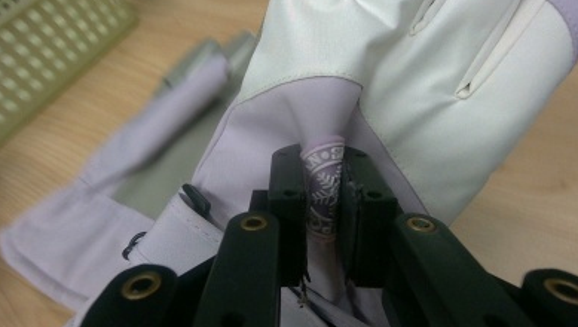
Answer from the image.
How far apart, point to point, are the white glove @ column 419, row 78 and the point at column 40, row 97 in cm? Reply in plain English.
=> Looks like 36.5 cm.
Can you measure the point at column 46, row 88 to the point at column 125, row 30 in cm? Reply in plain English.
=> About 10.8 cm apart.
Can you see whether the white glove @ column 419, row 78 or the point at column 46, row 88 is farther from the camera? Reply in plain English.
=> Farther: the point at column 46, row 88
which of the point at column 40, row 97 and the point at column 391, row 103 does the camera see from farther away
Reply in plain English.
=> The point at column 40, row 97 is the farther one.
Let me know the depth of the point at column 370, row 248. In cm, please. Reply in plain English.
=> Roughly 7.7 cm from the viewpoint.
